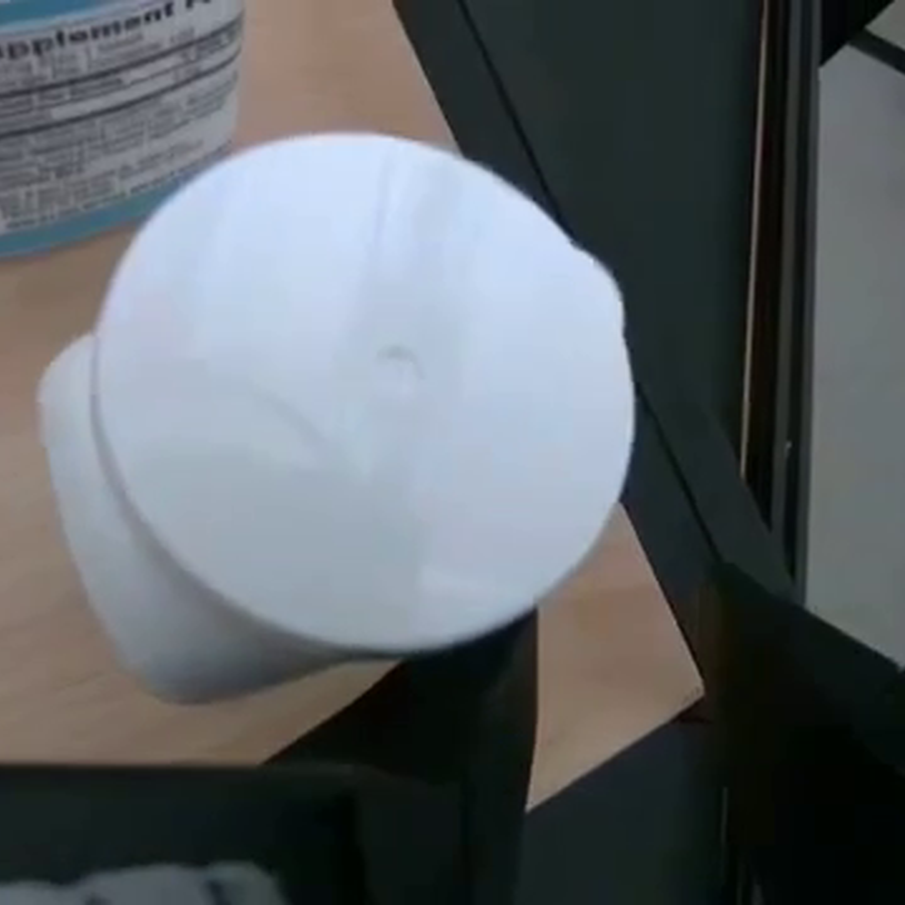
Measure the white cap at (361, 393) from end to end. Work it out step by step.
Real size ≈ 4.1 cm
Edges: (94, 393), (632, 393)
Size in the image = 632 − 94 = 538 px
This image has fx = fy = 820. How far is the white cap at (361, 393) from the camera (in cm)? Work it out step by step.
Depth = focal length × real size / size in the image = 820 × 4.1 / 538 = 6.2 cm
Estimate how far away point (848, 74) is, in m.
1.712
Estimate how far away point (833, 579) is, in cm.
141.6
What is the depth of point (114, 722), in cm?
12.2
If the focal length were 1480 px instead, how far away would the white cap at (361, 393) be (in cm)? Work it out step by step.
Depth = focal length × real size / size in the image = 1480 × 4.1 / 538 = 11.3 cm
